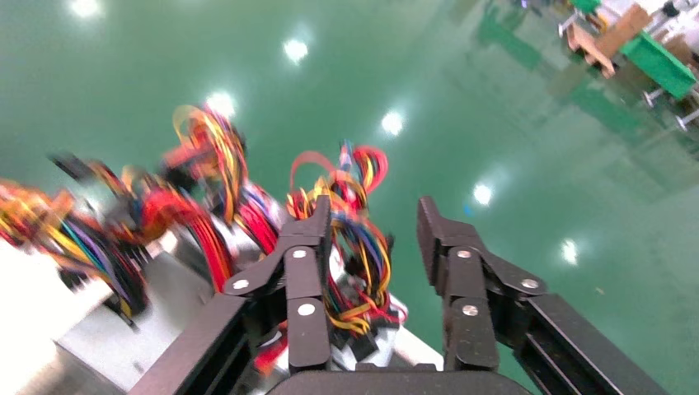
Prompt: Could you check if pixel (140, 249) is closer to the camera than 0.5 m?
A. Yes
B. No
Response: A.

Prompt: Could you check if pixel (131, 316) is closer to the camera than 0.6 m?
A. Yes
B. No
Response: A.

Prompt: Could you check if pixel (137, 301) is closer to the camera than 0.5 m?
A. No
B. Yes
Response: B.

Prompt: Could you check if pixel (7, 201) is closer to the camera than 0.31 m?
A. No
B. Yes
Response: B.

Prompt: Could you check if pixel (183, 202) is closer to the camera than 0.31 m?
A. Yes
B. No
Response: A.

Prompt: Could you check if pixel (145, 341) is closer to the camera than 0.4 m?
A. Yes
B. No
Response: A.

